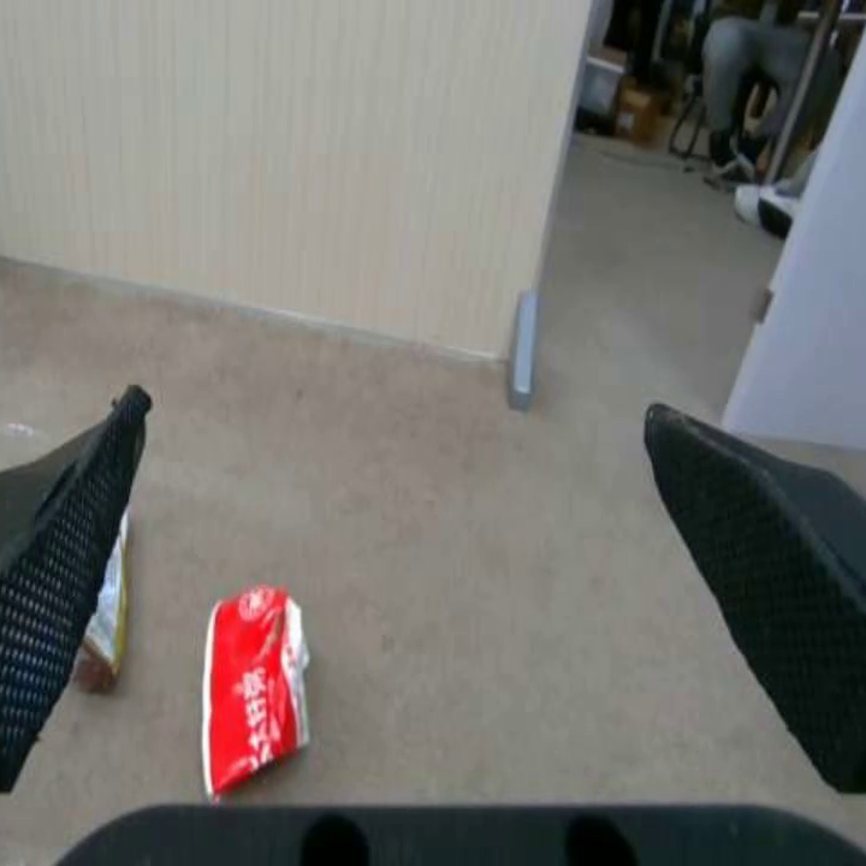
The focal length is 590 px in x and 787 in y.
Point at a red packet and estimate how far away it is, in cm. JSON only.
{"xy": [255, 689], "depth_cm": 50.4}
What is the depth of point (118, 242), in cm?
111.3
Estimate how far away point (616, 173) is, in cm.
280.3
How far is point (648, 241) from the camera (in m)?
1.974
